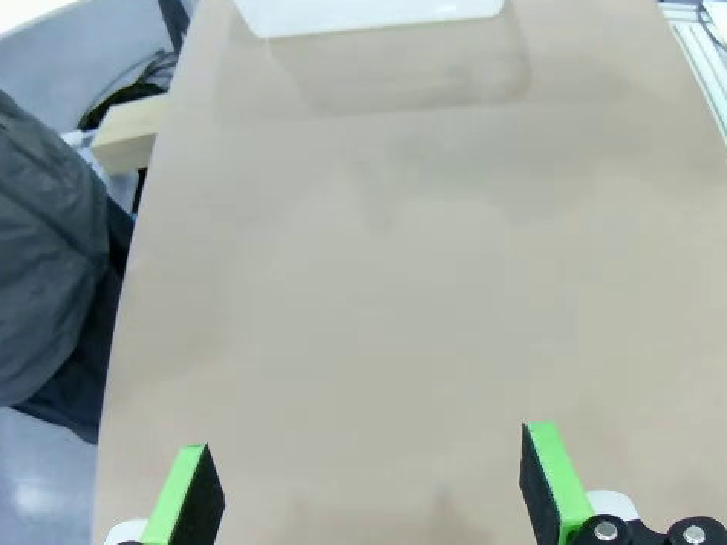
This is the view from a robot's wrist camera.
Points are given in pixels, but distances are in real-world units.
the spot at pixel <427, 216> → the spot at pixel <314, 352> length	152 millimeters
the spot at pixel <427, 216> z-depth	478 millimeters
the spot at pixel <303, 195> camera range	505 millimeters
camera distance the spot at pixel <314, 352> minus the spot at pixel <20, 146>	-66 millimeters
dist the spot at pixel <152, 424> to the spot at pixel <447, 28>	507 millimeters
